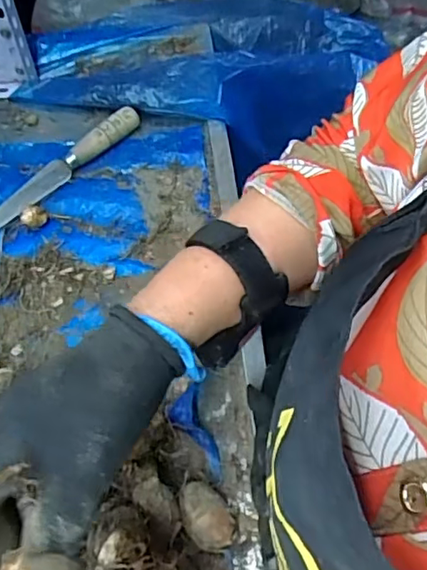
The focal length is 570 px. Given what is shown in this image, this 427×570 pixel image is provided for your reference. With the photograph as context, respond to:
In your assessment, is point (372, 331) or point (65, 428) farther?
point (65, 428)

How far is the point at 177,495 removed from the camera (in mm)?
441

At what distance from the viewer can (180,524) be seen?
42.6 cm

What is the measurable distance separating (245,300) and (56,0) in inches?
36.39

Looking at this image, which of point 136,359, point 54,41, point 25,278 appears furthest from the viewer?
point 54,41

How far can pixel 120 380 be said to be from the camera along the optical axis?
0.926 feet

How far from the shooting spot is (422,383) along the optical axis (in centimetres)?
20.4

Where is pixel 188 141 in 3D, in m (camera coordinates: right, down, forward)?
(-0.029, -0.162, 0.627)

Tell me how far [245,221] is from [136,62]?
0.44 metres

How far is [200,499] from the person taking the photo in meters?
0.44

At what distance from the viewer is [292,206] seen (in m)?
0.33

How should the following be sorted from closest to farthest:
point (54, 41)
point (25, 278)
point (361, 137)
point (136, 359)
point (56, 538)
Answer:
point (56, 538) → point (136, 359) → point (361, 137) → point (25, 278) → point (54, 41)

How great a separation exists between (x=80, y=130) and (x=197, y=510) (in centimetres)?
43.2

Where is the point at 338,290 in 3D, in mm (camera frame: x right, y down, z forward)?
(57, 2, 257)

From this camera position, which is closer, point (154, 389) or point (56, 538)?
point (56, 538)

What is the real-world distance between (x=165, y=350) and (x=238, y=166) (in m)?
0.39

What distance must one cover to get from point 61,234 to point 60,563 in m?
0.39

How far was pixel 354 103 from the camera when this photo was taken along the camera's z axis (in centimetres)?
33.7

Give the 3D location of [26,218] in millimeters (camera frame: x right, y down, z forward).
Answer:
(-189, -68, 573)

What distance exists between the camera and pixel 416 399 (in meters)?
0.20

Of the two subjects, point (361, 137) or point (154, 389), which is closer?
point (154, 389)

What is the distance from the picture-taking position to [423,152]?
275mm

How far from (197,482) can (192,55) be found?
1.559 ft
